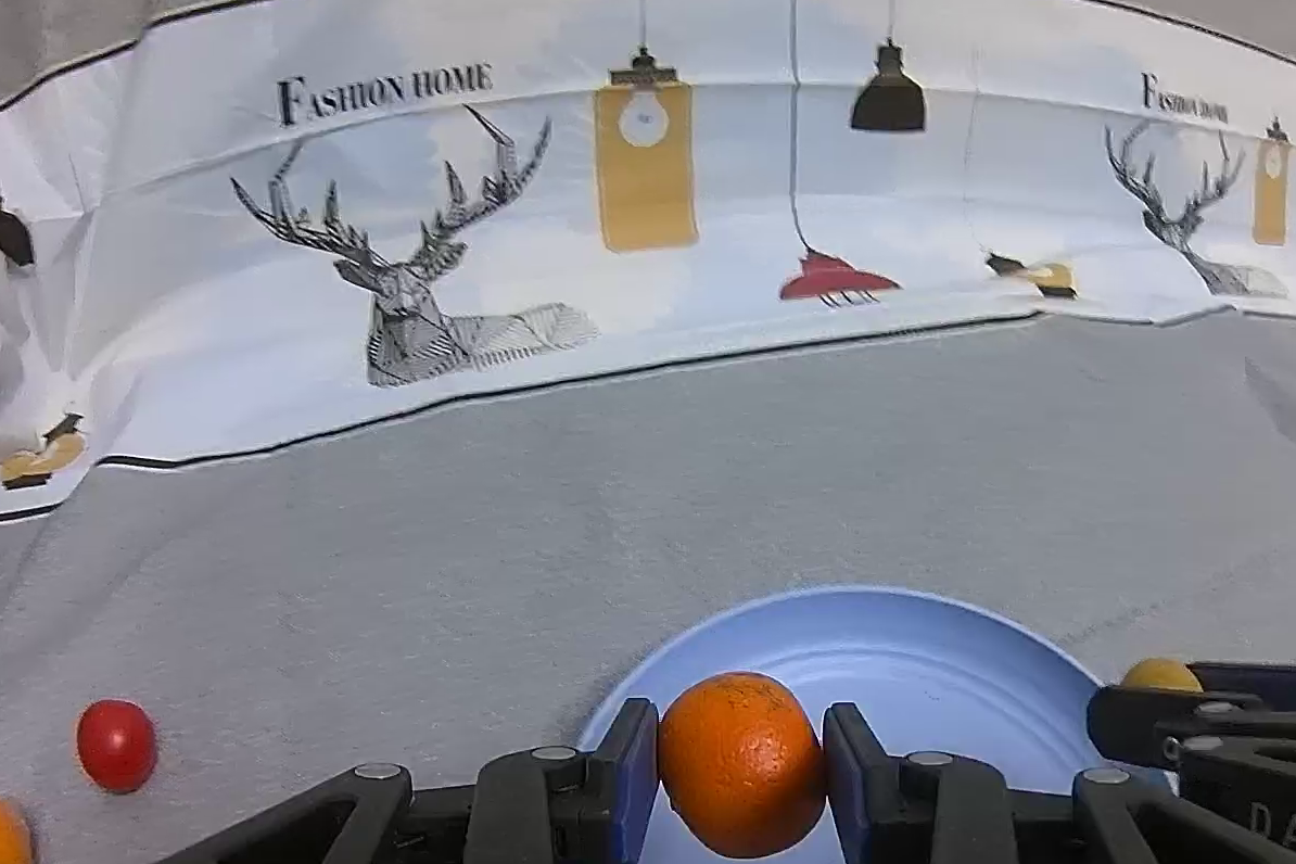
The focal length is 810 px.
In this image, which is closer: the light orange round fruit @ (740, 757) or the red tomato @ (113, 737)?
The light orange round fruit
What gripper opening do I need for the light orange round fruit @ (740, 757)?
About 2.9 centimeters
